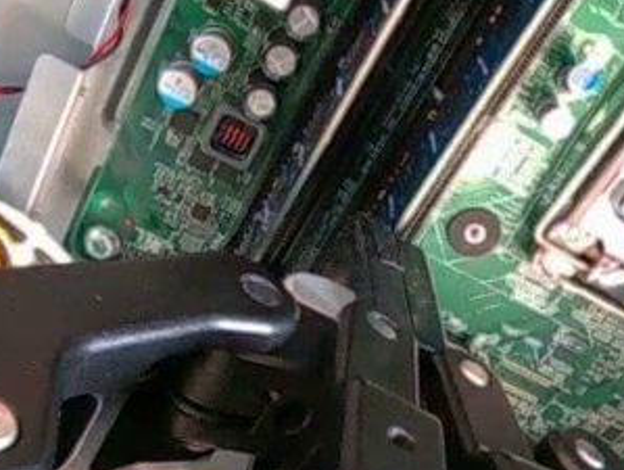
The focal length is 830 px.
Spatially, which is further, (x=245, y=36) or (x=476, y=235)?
(x=476, y=235)

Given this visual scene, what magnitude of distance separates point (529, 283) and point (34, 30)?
12.6cm

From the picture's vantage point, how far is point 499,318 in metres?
0.199

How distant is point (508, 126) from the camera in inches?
7.04

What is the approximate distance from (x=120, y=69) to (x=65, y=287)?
0.098 metres

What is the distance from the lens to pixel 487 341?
7.93 inches

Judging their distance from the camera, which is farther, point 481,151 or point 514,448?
point 481,151

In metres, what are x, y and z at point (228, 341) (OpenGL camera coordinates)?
(-0.011, -0.014, -0.107)

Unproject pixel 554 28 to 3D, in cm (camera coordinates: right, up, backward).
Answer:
(4.7, 4.0, -16.4)

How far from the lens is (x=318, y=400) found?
108 mm

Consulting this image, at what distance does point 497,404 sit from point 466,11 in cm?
8.2

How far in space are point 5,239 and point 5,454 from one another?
0.111 metres

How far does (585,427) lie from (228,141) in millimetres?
119

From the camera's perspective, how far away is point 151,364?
3.96 inches

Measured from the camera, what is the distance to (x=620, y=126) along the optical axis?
17.5 centimetres

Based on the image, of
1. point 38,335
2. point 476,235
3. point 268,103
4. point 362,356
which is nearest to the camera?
point 38,335

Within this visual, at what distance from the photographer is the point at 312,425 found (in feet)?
0.346

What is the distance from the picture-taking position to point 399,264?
15.1 cm

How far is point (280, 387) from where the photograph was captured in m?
0.114

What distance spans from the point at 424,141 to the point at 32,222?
0.085 m

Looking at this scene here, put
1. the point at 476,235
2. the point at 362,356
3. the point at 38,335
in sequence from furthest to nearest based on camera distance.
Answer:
the point at 476,235 > the point at 362,356 > the point at 38,335

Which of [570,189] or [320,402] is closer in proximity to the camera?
[320,402]

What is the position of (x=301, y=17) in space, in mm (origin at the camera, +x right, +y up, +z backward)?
(-2, 40, -159)
